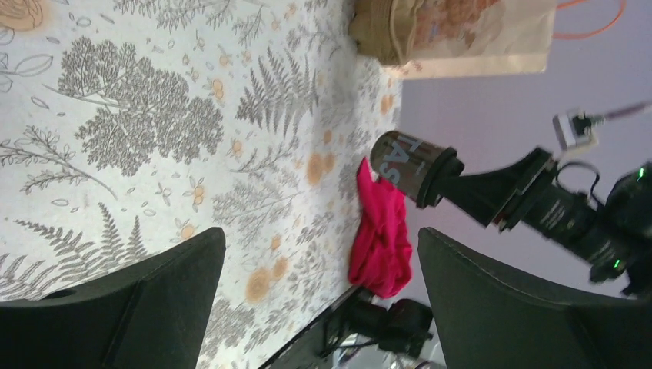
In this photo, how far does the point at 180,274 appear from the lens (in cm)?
10.2

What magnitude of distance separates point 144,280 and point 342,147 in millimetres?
459

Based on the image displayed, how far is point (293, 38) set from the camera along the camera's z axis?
0.385 meters

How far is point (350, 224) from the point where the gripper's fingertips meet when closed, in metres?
0.449

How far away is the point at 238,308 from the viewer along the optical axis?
358 millimetres

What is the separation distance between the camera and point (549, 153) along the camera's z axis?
0.332 metres

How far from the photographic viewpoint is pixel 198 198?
29.4 centimetres

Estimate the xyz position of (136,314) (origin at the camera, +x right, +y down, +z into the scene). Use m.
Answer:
(-0.046, 0.030, 0.078)

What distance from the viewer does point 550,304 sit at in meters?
0.062

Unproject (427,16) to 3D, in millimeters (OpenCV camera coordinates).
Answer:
(173, -295, 565)

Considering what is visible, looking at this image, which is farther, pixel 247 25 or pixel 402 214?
pixel 402 214

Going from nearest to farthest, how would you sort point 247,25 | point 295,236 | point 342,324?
point 247,25, point 295,236, point 342,324

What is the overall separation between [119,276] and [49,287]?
167mm

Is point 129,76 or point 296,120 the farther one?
point 296,120

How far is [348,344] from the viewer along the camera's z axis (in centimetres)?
61.4

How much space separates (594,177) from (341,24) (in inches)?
23.72

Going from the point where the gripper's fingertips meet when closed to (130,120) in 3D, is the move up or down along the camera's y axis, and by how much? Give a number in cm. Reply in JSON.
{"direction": "up", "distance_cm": 6.7}

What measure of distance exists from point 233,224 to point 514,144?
0.663 metres

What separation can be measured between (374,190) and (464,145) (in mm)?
299

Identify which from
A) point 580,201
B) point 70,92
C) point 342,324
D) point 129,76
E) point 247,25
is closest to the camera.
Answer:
point 70,92

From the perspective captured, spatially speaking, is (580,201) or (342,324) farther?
(342,324)

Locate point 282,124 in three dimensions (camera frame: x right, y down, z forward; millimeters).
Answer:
(-53, -74, 386)

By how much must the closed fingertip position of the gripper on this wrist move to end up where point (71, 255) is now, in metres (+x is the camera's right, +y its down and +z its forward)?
(-0.163, 0.025, 0.061)

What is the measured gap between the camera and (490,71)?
587 mm

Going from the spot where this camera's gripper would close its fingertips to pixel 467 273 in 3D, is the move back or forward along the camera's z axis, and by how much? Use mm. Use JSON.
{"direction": "back", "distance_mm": 52}

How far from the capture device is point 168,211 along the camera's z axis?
0.881ft

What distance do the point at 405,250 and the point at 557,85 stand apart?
18.36 inches
